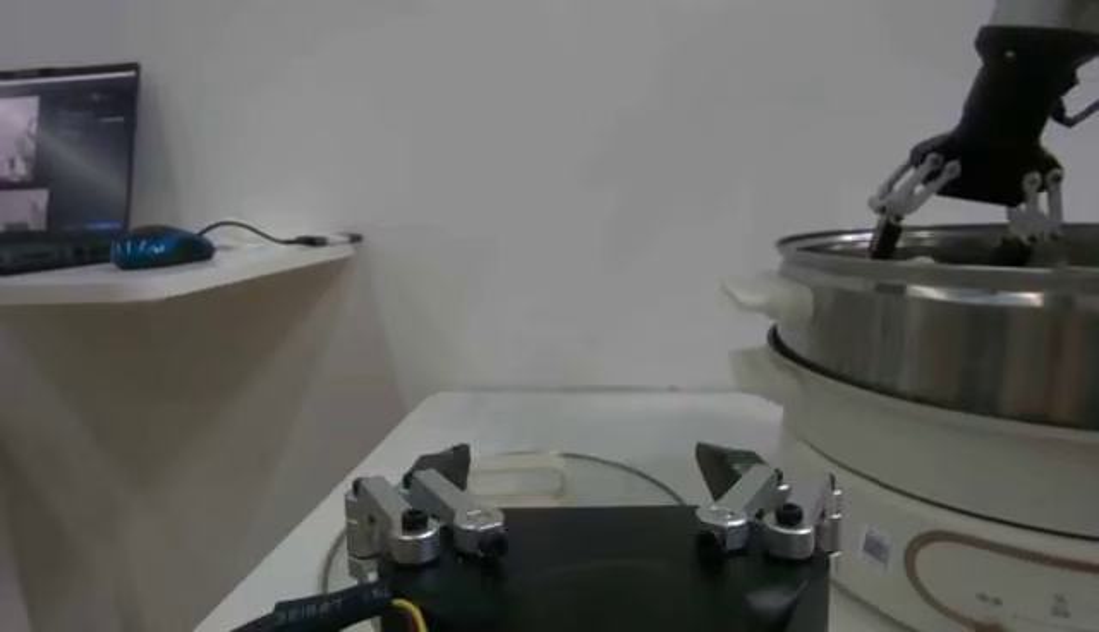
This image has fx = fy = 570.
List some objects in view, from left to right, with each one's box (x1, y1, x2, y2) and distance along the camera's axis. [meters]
- black laptop: [0, 64, 141, 275], 0.749 m
- white wall shelf: [0, 244, 354, 306], 0.552 m
- blue computer mouse: [112, 225, 215, 270], 0.507 m
- white electric steamer pot: [726, 225, 1099, 632], 0.274 m

